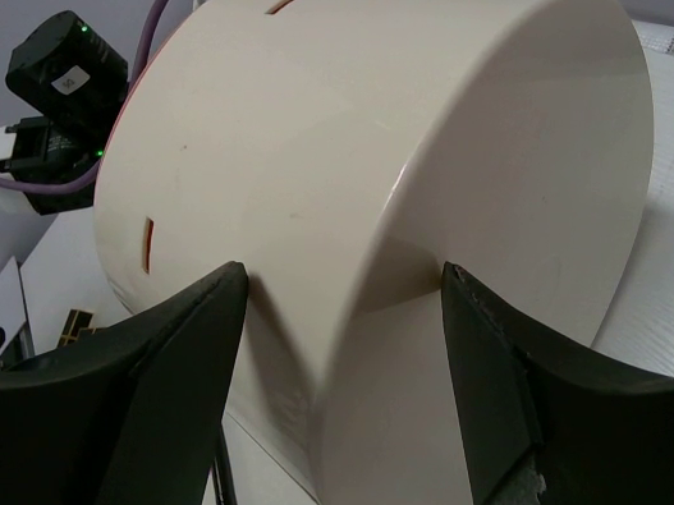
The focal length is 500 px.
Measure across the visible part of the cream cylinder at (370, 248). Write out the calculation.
Actual size ≈ 27.3 cm
Edge pixels: (97, 239), (625, 258)
Size in the image = √((625 − 97)² + (258 − 239)²) = 528 px
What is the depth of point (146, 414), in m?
0.081
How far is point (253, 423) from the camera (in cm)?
16.4
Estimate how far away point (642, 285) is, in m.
0.311
